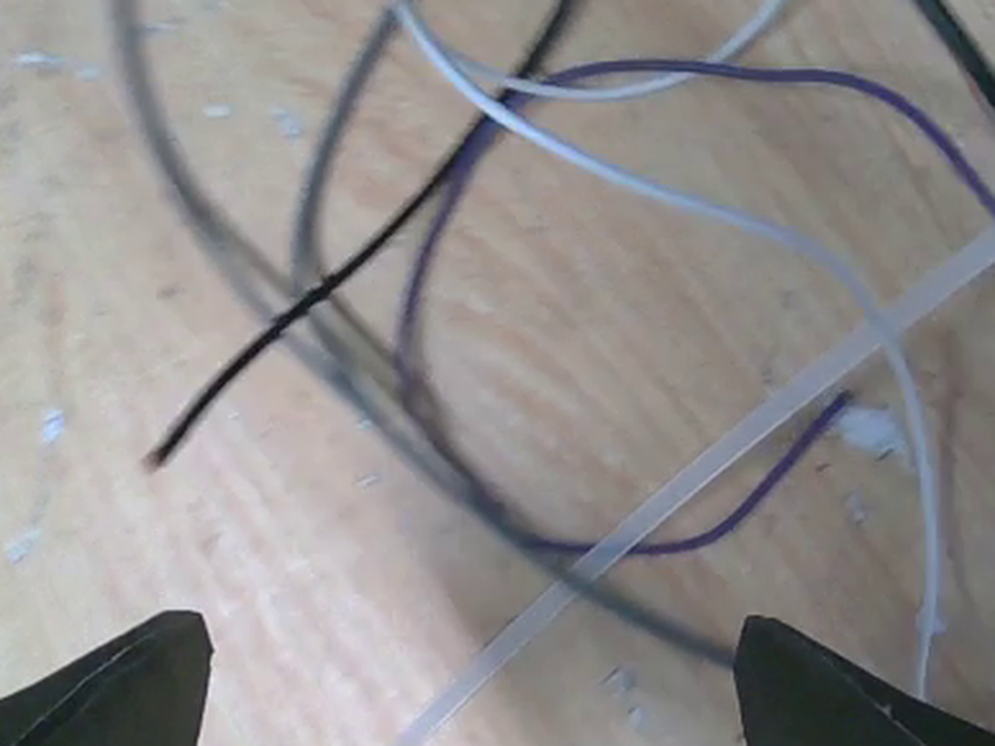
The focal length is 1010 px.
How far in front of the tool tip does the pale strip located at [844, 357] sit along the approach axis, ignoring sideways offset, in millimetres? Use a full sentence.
The approach-axis offset between the TCP and the pale strip located at [844, 357] is 53 mm.
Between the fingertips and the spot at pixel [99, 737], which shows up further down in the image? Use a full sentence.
In the image, the spot at pixel [99, 737] appears further down.
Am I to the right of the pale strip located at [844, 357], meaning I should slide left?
no
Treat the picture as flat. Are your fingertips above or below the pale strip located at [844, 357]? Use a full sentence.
The fingertips appear below the pale strip located at [844, 357] in the picture.
